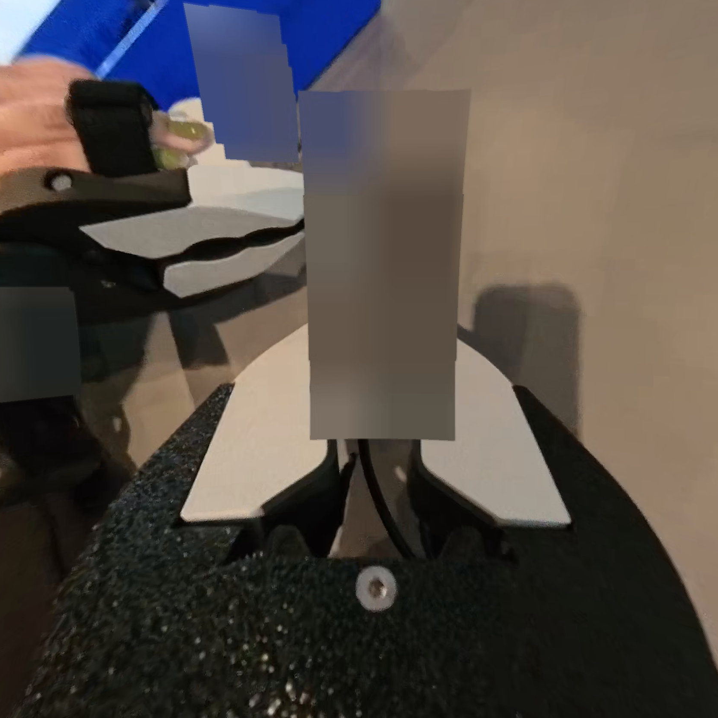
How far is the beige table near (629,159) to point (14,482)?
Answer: ~29.2 cm
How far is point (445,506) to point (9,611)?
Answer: ~23.8 cm
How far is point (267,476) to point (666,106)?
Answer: ~24.9 cm
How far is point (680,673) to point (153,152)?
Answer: ~18.7 cm
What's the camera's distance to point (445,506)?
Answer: ~7.0 cm
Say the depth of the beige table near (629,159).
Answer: ~16.6 cm
